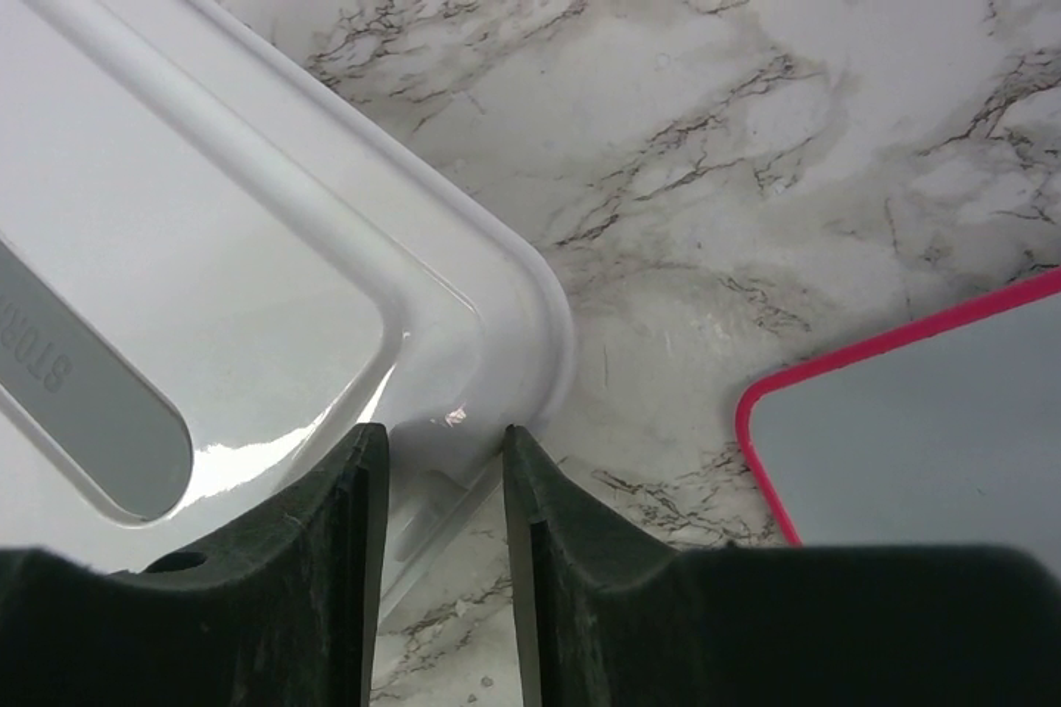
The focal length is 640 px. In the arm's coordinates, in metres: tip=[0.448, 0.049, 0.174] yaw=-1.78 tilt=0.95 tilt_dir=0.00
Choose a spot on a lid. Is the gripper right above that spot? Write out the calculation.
Lid: at (171, 279)
Going straight down, the gripper lands at: (451, 436)
Error right in the picture ≈ -0.079 m
Error up in the picture ≈ 0.043 m
Picture right, in the arm's axes = (cos(yaw), sin(yaw)) = (cos(-1.78), sin(-1.78)) = (-0.208, -0.978)
Picture up, in the arm's axes = (-sin(yaw), cos(yaw)) = (0.978, -0.208)
Move = error right × picture right + error up × picture up = -0.079 × (-0.208, -0.978) + 0.043 × (0.978, -0.208) = (0.058, 0.068) m
Target = tip + move = (0.448, 0.049) + (0.058, 0.068) = (0.506, 0.117) m
Length of the move = √(0.058² + 0.068²) = 0.089 m
Lined up (within 0.02 m)? 0.089 ≥ 0.02, so no
